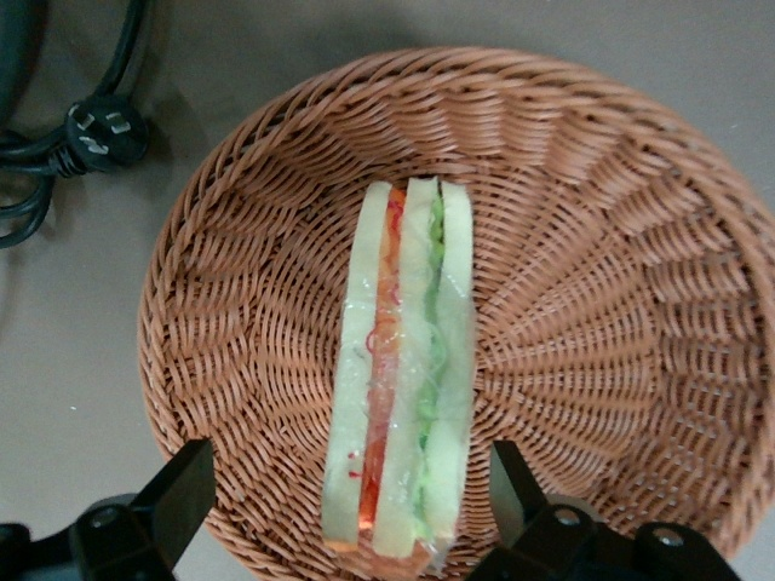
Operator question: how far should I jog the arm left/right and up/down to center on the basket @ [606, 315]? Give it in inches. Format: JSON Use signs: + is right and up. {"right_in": 5, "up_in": 1}
